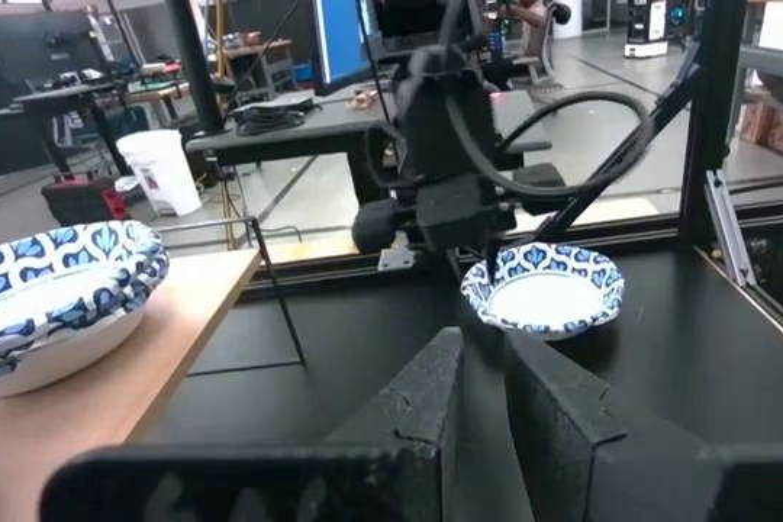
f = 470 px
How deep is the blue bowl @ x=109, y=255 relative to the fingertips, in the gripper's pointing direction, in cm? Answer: Close to 27 cm.
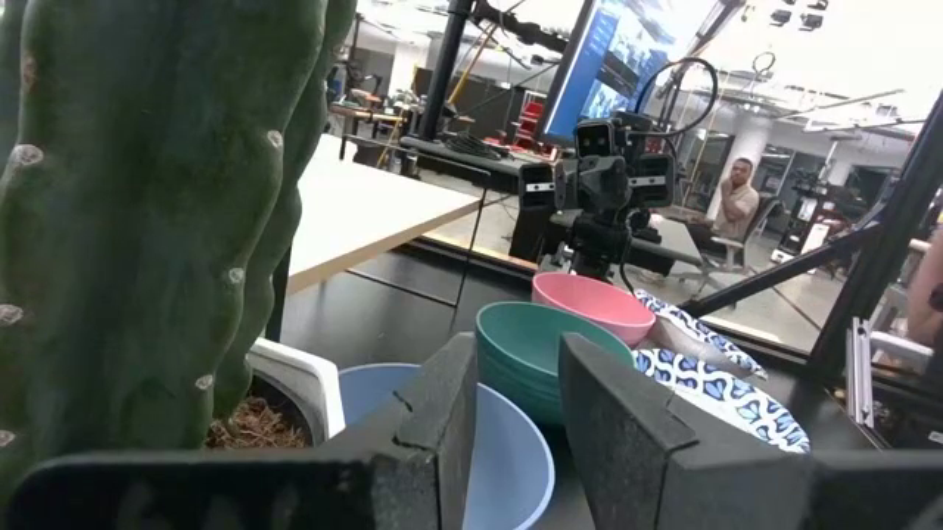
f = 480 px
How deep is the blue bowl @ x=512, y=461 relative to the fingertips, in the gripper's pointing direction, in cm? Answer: Close to 14 cm.
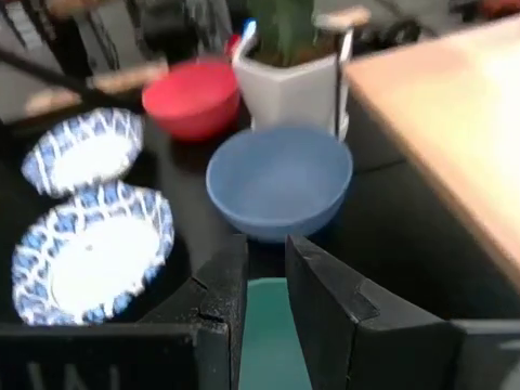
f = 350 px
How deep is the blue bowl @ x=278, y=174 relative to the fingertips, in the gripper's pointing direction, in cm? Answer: Close to 31 cm.
